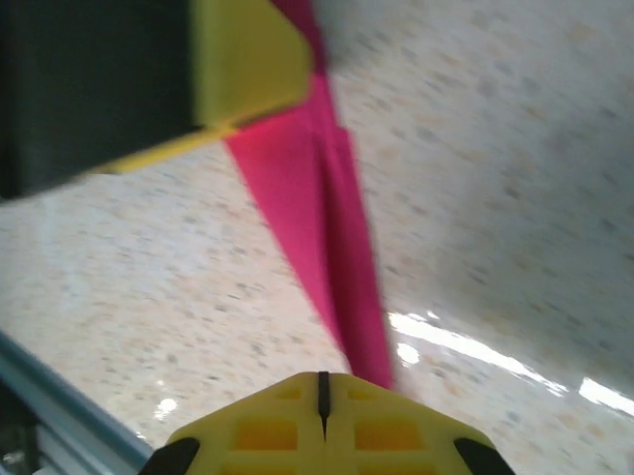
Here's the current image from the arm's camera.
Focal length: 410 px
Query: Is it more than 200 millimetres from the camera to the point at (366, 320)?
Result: nope
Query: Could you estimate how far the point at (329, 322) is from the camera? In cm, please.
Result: about 14.0 centimetres
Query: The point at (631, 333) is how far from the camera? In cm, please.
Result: about 9.4 centimetres
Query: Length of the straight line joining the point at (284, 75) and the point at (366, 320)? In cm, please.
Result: about 7.8 centimetres
